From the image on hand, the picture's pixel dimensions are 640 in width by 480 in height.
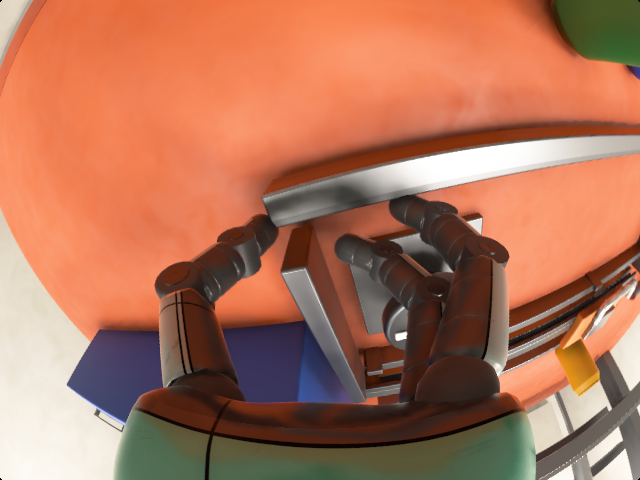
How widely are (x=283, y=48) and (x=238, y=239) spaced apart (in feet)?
0.335

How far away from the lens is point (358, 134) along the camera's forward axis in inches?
4.82

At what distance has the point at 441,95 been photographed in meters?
0.106

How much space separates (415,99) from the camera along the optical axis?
10.9cm

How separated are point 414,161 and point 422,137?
0.106ft

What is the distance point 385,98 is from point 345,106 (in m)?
0.022

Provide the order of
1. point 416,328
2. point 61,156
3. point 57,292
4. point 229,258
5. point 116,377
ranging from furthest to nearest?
1. point 57,292
2. point 116,377
3. point 61,156
4. point 229,258
5. point 416,328

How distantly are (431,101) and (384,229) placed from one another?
3.38 inches

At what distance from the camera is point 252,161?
133mm

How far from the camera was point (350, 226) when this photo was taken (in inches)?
6.05

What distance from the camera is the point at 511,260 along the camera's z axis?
0.164 metres

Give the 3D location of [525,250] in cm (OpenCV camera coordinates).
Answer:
(18.1, 0.9, 15.7)

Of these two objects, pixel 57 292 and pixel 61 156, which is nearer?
pixel 61 156

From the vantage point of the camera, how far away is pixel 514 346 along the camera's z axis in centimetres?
19.9

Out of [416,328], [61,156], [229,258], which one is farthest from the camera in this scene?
[61,156]

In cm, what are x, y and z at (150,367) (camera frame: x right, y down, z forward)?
(-18.6, 14.0, 19.1)

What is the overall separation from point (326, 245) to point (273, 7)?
0.153 m

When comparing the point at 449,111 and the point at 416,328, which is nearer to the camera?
the point at 416,328

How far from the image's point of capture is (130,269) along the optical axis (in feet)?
0.617

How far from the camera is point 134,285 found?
200mm

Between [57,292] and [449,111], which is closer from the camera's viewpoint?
[449,111]

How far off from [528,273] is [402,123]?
193 millimetres

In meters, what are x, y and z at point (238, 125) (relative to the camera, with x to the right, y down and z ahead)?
(-0.046, -0.065, 0.121)
